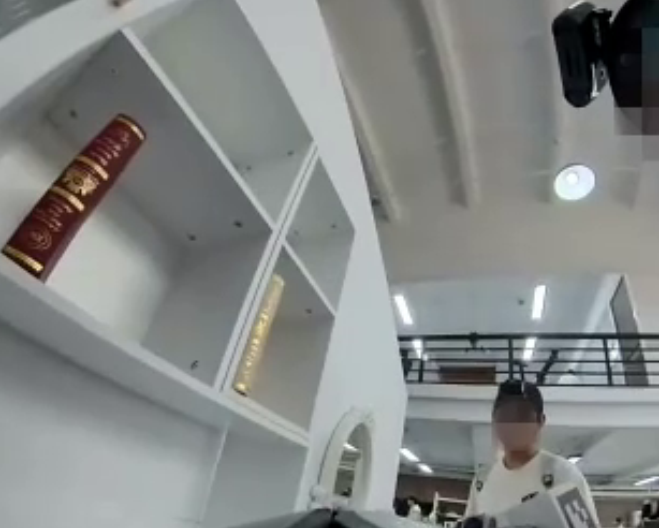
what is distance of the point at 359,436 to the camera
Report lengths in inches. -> 55.5 in.
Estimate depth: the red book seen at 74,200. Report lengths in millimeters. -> 290 mm.
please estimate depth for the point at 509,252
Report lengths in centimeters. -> 526.7 cm.
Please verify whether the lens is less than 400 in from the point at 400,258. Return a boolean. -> True
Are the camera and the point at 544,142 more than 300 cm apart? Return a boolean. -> True
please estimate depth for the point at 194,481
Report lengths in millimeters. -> 565 mm.
